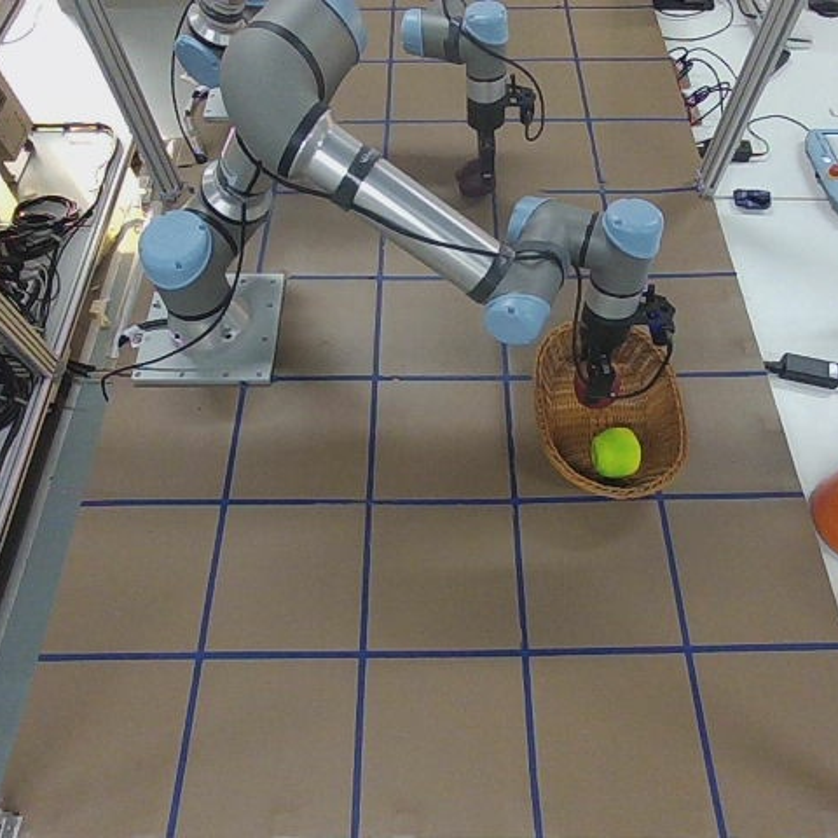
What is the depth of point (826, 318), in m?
1.343
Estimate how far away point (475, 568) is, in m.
1.008
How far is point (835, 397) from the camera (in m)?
1.249
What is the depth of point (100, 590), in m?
0.997
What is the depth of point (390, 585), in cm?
99.7
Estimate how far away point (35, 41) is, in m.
2.959
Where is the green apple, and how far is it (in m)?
(617, 451), 1.005 m
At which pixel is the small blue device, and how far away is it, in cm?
(742, 198), 149.4 cm
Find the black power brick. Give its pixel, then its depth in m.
(791, 365), 1.264 m
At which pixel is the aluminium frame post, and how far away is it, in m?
(774, 37), 1.101 m
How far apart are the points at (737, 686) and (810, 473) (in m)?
0.446
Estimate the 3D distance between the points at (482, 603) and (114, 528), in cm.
60.3
